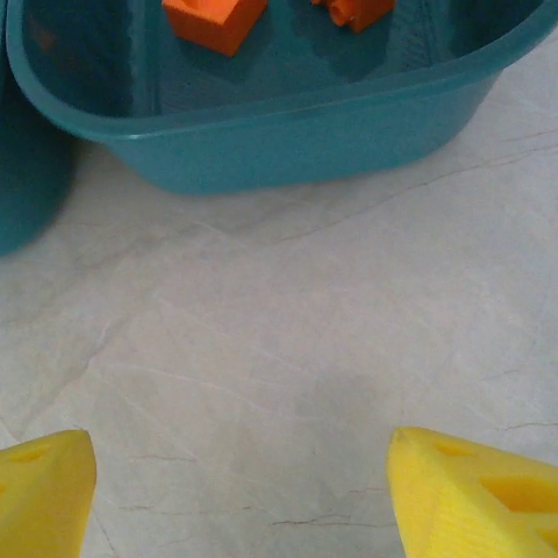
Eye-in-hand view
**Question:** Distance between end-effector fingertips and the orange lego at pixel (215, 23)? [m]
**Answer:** 0.166

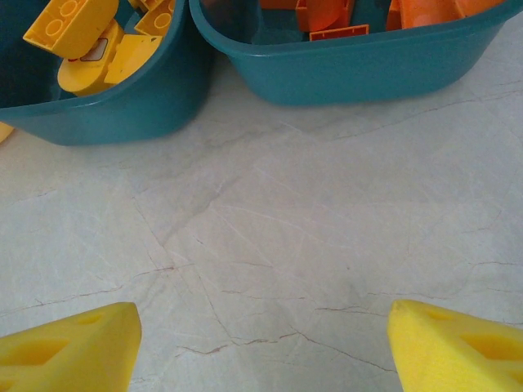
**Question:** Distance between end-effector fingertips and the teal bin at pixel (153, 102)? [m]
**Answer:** 0.137

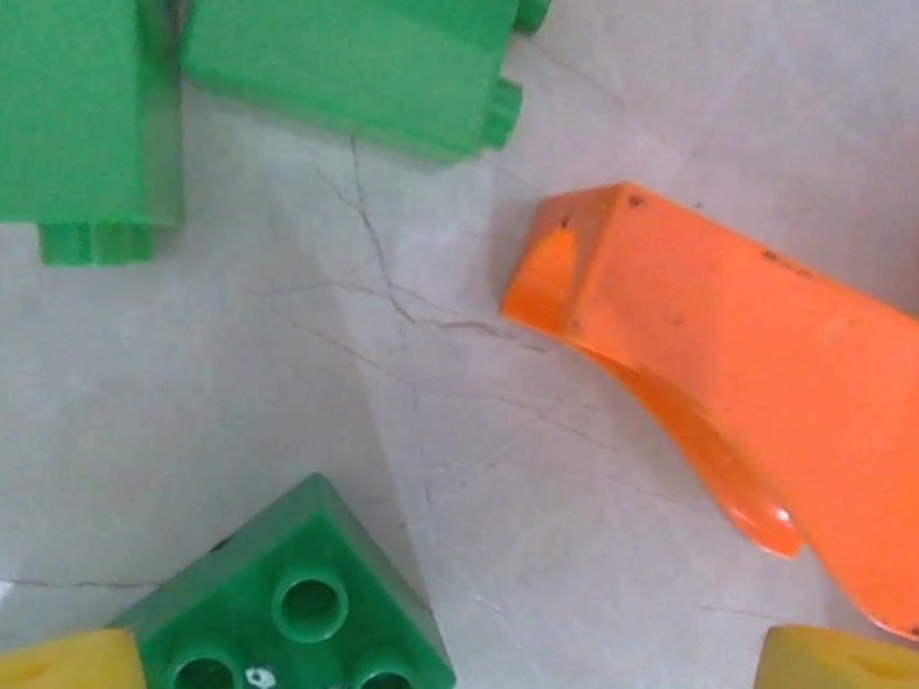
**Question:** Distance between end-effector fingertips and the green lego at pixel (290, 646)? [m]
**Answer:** 0.024

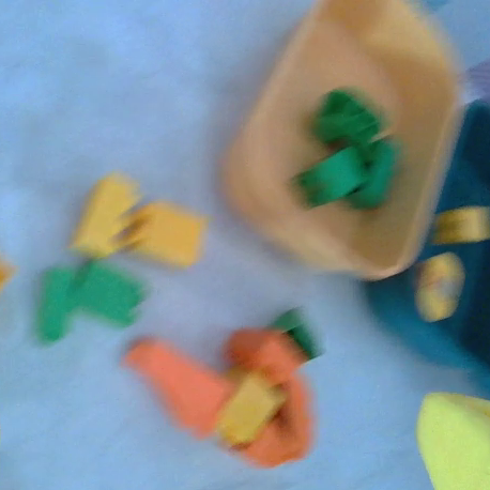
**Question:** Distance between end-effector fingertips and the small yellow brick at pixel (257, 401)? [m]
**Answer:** 0.201

